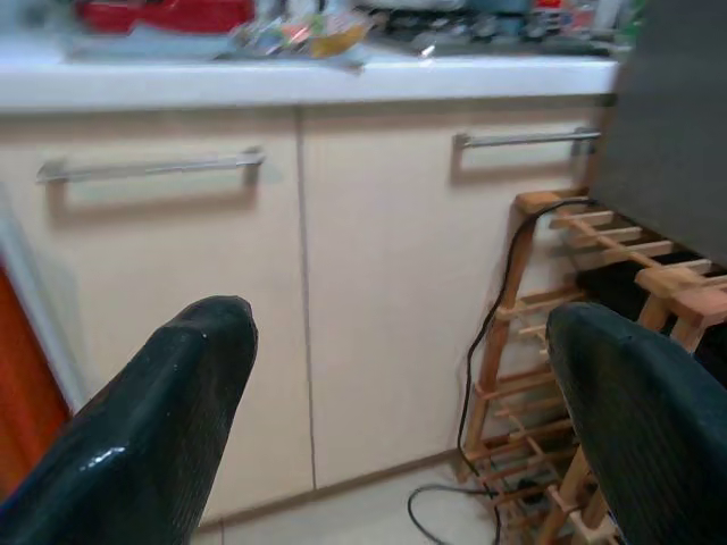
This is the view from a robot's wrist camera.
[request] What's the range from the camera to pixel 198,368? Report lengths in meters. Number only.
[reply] 0.07
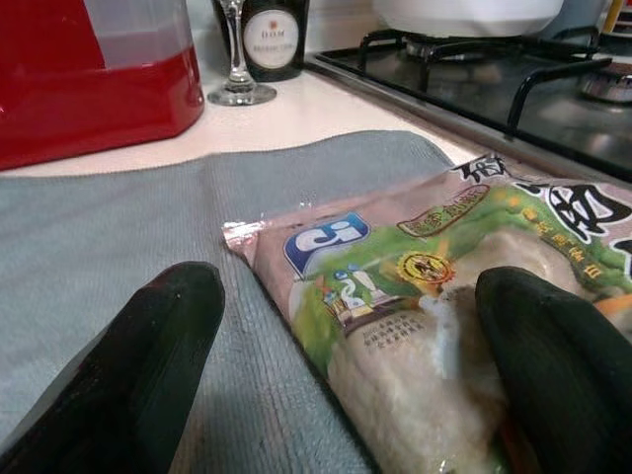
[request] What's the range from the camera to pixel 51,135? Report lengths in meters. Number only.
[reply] 0.26
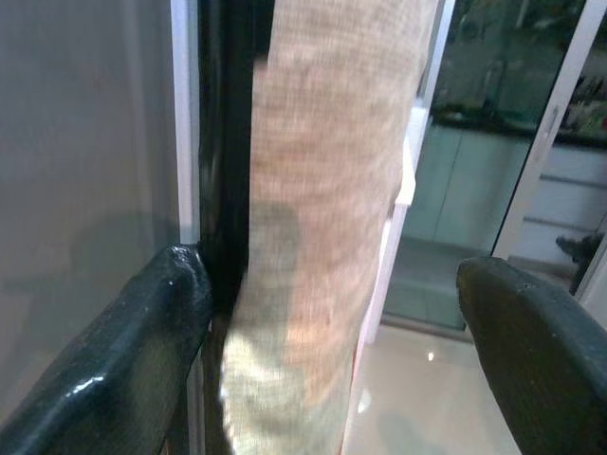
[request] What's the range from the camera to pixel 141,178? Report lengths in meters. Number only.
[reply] 0.10
